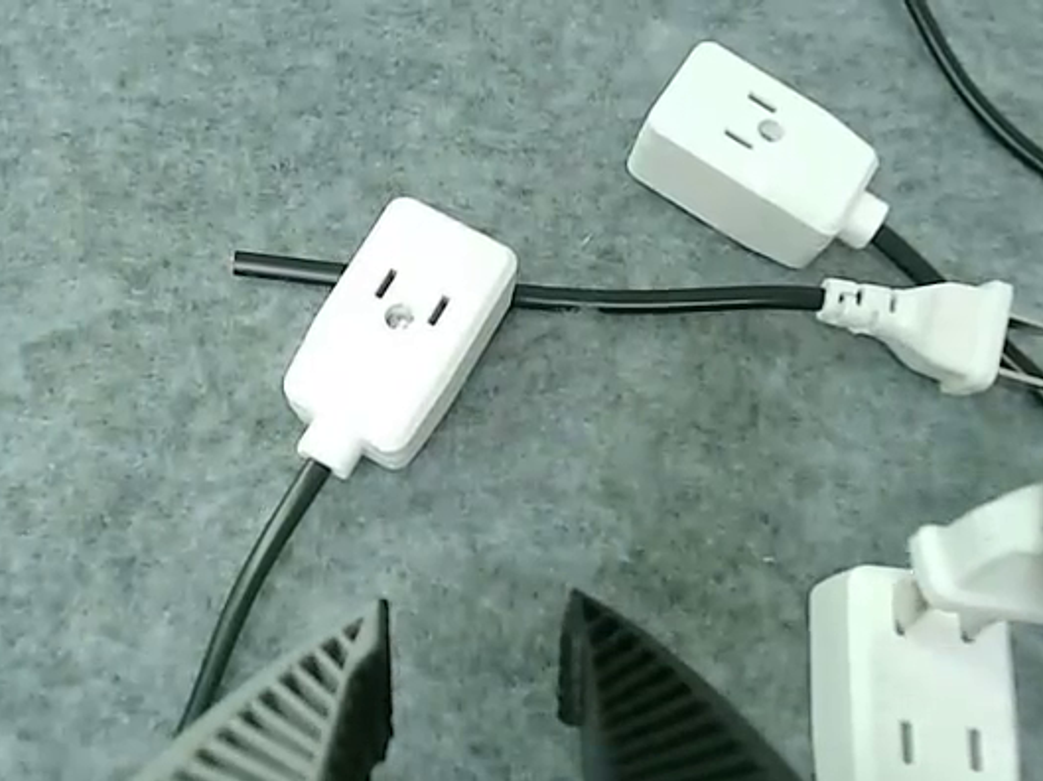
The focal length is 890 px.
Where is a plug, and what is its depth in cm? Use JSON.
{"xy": [413, 310], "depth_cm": 15.5}
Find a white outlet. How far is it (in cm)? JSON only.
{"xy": [913, 710], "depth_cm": 14.5}
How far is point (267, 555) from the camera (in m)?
0.16
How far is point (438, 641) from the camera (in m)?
0.16
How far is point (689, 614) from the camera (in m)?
0.16
